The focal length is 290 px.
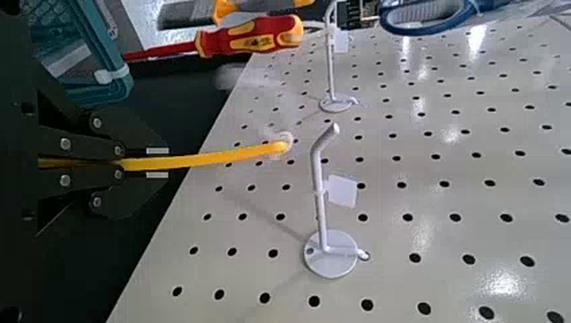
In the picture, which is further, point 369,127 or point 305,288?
point 369,127

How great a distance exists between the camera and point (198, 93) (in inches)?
16.75

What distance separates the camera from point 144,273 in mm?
196

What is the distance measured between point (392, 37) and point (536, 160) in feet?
0.885

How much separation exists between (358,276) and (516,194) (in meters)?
0.119

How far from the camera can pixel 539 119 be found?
0.236 metres

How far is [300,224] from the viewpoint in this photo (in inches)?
7.98

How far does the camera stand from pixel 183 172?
0.941 feet

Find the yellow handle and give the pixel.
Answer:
(216, 156)

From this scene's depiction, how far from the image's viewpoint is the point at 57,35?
331mm

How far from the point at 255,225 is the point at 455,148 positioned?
16.7 centimetres

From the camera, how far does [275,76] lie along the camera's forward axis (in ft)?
1.257

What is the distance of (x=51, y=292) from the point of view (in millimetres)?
216

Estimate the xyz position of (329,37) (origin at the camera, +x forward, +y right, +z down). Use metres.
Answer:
(0.251, 0.037, -0.110)

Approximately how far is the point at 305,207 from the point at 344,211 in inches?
1.11

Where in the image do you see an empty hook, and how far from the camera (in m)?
(321, 203), 0.143 m

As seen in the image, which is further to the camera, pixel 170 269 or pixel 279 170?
pixel 279 170

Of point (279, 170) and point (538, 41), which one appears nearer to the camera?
point (279, 170)

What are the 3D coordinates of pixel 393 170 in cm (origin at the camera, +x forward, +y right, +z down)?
(22.4, 8.2, 0.5)
